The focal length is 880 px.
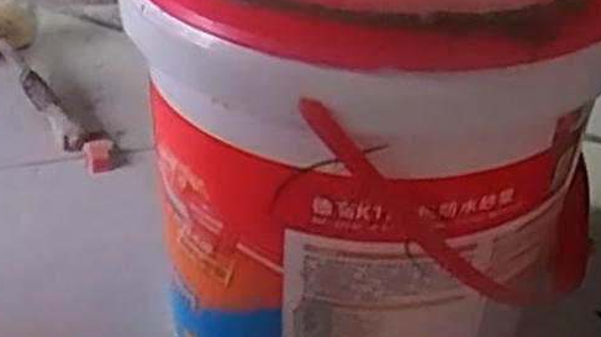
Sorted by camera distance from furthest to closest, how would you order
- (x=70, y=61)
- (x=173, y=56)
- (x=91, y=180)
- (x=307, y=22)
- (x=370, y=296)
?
(x=70, y=61)
(x=91, y=180)
(x=370, y=296)
(x=173, y=56)
(x=307, y=22)

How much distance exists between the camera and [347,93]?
42.9cm

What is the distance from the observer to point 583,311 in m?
0.786

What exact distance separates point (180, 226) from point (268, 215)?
0.088 m

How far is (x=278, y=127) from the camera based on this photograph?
458 mm

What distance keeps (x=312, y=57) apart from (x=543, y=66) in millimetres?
113

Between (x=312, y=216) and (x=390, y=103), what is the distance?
94mm

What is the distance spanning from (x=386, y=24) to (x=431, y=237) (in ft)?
0.417

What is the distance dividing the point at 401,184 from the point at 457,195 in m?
0.034

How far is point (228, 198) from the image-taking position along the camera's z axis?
52.3cm

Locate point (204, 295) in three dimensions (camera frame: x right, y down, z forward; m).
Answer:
(-0.065, 0.085, 0.592)

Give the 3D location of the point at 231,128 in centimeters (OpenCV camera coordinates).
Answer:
(-3.8, -2.2, 48.0)

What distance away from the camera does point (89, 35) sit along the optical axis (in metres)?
1.129

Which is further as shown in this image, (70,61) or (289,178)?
(70,61)

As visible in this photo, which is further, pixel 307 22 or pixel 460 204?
pixel 460 204

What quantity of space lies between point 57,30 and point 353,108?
2.599 feet

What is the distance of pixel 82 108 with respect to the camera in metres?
0.959

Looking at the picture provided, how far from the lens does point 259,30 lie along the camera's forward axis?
16.75 inches

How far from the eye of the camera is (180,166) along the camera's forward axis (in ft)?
1.790

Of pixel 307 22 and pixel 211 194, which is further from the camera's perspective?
pixel 211 194

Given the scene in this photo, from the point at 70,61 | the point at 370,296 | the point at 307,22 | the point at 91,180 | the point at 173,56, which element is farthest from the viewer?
the point at 70,61

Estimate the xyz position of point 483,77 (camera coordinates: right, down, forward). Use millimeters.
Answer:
(88, -44, 428)

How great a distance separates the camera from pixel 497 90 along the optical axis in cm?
43.2
